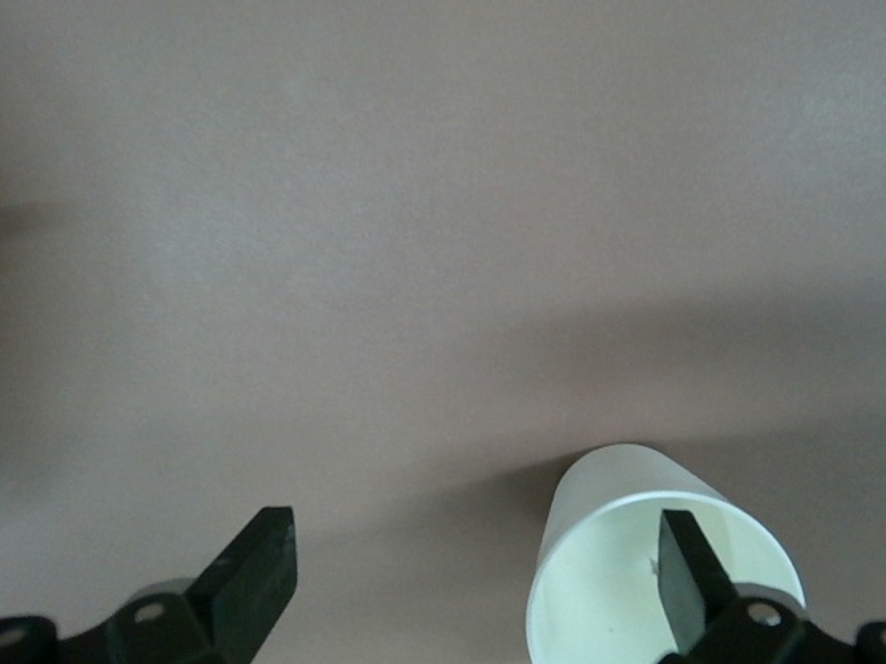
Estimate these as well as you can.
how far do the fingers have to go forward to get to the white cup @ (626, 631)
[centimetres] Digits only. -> 5
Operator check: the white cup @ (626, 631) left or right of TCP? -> right
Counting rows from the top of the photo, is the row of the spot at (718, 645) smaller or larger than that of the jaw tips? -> larger
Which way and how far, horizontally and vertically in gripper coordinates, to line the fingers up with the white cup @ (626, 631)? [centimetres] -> right by 5, then down by 6
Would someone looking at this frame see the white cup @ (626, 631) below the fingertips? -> yes
